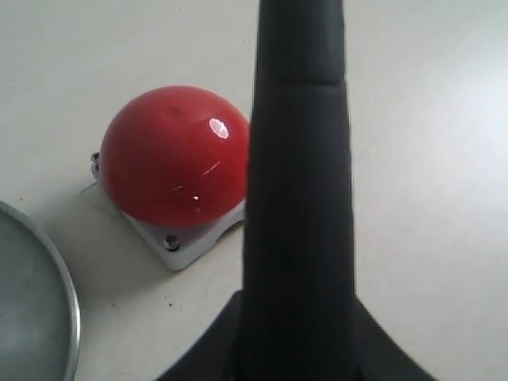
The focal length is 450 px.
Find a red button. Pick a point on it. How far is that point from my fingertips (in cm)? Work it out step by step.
Where the fingertips would meet: pixel (299, 321), depth: about 12.0 cm
Red button: pixel (175, 151), depth: about 23.5 cm
Forward = object depth - fingertip depth = 23.5 - 12.0 = 11.5 cm
Right of the fingertips: about -6.2 cm
Down from the fingertips: about -5.7 cm
Straight-line distance = sqrt(forward^2 + right^2 + down^2) = sqrt(11.5^2 + (-6.2)^2 + (-5.7)^2) = 14.3 cm
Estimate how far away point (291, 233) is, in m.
0.074
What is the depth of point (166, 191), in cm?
23.8
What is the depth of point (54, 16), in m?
0.370
